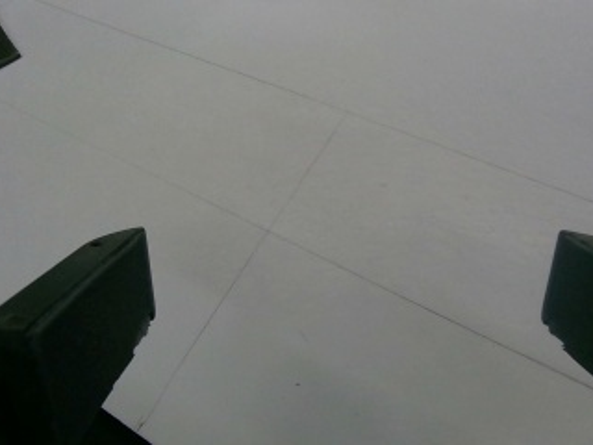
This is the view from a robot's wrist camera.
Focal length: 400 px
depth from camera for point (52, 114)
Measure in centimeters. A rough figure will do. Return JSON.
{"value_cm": 27}
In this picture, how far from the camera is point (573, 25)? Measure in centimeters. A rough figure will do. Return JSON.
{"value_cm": 27}
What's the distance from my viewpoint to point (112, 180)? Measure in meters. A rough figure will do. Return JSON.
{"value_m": 0.24}
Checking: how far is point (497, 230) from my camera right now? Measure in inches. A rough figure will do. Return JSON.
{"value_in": 8}
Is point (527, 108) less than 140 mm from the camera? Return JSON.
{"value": false}
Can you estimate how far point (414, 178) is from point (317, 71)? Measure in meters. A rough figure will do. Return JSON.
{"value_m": 0.10}
